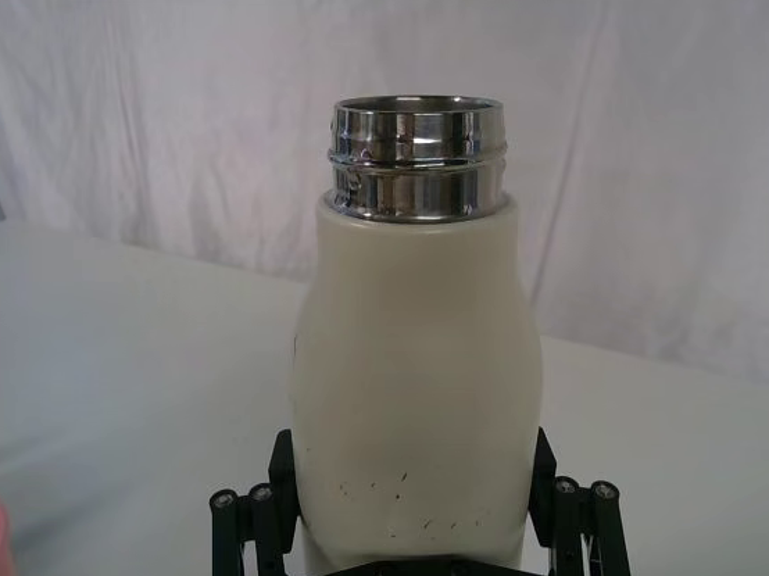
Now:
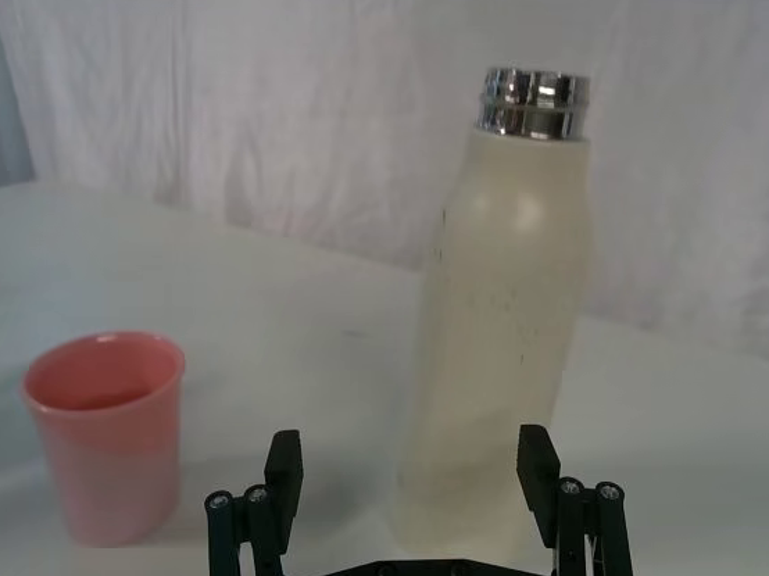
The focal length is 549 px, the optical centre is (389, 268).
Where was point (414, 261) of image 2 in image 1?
hidden
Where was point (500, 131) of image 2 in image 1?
[362, 213]
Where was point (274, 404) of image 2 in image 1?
[198, 513]
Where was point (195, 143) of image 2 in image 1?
[153, 169]
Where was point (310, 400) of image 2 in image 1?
hidden
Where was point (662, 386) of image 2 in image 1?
[690, 444]
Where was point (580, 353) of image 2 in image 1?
[587, 401]
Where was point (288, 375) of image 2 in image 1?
[223, 466]
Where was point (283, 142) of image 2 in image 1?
[244, 161]
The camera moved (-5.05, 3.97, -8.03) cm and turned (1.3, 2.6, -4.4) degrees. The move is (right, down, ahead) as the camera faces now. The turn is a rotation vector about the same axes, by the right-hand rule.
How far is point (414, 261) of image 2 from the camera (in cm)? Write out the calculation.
Same point in image 1: hidden, so can't triangulate
Depth ≈ 67.7 cm
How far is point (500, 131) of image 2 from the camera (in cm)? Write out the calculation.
Same point in image 1: (362, 213)
Lens distortion: small
With the camera's turn undone = (362, 213) rotated by (-1.3, -2.6, 4.4) degrees = (341, 223)
Shift in x = 341 - 500 = -159 px
Pixels from centre = 341 - 389 = -48 px
Depth = (focal length · move right - pixels from centre · move ahead) / shift = (549 · (-5.05) - (-48) · (-8.03)) / (-159) = (-2772.45 - 385.44) / (-159) = -3157.89 / (-159) = 19.9 cm
